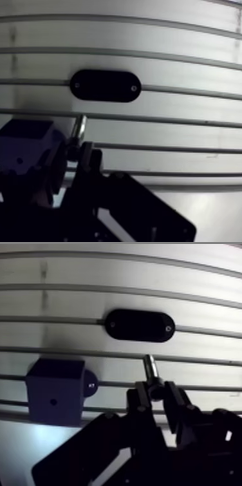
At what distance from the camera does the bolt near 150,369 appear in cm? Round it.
It's about 19 cm away.

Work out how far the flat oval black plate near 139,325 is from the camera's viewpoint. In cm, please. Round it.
I'd estimate 36 cm.

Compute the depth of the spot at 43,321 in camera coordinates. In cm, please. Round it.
36 cm from the camera.

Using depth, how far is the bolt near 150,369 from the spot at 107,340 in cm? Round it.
Roughly 19 cm in a straight line.

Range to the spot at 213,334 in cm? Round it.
Approximately 38 cm.

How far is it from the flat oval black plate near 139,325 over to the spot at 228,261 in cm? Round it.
18 cm

